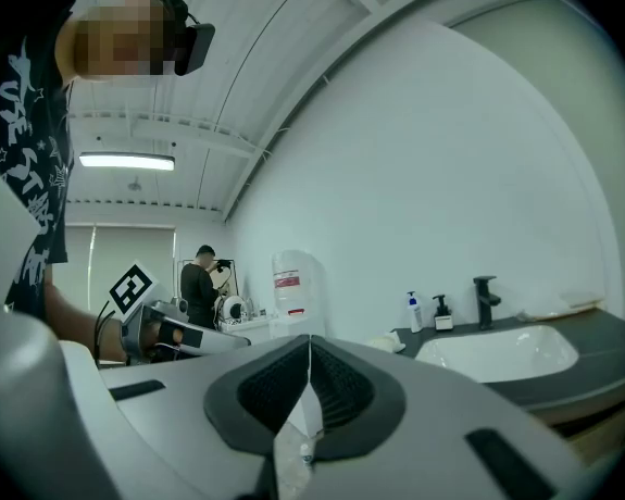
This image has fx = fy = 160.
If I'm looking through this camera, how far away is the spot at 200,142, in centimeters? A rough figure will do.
Approx. 147cm.

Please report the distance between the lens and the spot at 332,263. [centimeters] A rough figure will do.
Approx. 105cm.

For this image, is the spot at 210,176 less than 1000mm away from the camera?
No.

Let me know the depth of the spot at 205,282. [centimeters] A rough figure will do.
Approx. 159cm.

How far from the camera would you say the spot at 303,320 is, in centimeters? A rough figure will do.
Approx. 96cm.

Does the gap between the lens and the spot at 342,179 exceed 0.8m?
Yes.

